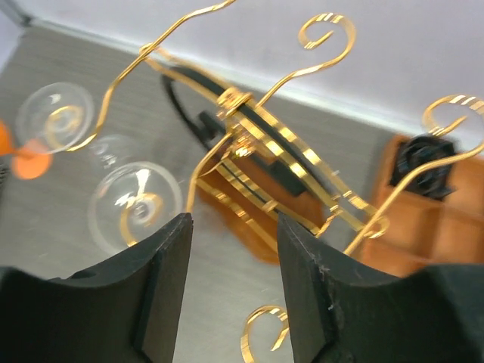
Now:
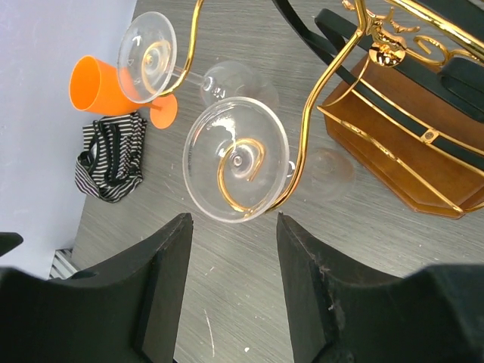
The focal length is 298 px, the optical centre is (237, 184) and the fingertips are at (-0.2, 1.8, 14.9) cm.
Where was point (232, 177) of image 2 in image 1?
[133, 222]
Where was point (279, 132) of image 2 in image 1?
[174, 191]
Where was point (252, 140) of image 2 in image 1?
[153, 195]
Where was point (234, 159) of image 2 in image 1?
[137, 209]
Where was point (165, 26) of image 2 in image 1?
[81, 96]
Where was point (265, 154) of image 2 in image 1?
[161, 206]
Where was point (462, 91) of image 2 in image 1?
[284, 178]
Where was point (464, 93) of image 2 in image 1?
[285, 179]
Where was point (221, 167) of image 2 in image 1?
[125, 214]
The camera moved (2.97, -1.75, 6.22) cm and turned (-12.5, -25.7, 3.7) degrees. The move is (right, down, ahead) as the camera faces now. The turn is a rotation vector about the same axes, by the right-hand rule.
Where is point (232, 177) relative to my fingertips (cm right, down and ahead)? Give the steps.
Match in image 1: (133, 222)
Lens distortion: small
With the camera's turn undone = (133, 222) rotated by (12.5, 25.7, -3.7) degrees = (272, 157)
Disparity in x = 272 − 232 = 40 px
Pixels from centre = 272 − 237 = 35 px
Depth = (focal length × move right − pixels from centre × move ahead) / disparity = (298 × 2.97 − 35 × 6.22) / 40 = (885.06 − 217.7) / 40 = 667.36 / 40 = 16.7 cm
Right of the camera = (x − centre x) × depth / focal length = (232 − 237) × 16.7 / 298 = -0.3 cm
Down from the camera = (y − centre y) × depth / focal length = (177 − 184) × 16.7 / 298 = -0.4 cm
From the fingertips = (right, down, depth) − fingertips = (-0.3, -0.4, 16.7) − (-0.2, 1.8, 14.9) = (-0.1, -2.2, 1.8) cm
Between the fingers? no
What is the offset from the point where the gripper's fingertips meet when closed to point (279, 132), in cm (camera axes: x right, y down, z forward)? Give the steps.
Match in image 1: (174, 191)
Lens distortion: small
With the camera's turn undone = (174, 191) rotated by (12.5, 25.7, -3.7) degrees = (309, 124)
Disparity in x = 309 − 279 = 30 px
Pixels from centre = 309 − 237 = 72 px
Depth = (focal length × move right − pixels from centre × move ahead) / disparity = (298 × 2.97 − 72 × 6.22) / 30 = (885.06 − 447.84) / 30 = 437.22 / 30 = 14.6 cm
Right of the camera = (x − centre x) × depth / focal length = (279 − 237) × 14.6 / 298 = 2.1 cm
Down from the camera = (y − centre y) × depth / focal length = (132 − 184) × 14.6 / 298 = -2.5 cm
From the fingertips = (right, down, depth) − fingertips = (2.1, -2.5, 14.6) − (-0.2, 1.8, 14.9) = (2.3, -4.3, -0.3) cm
Between the fingers? no
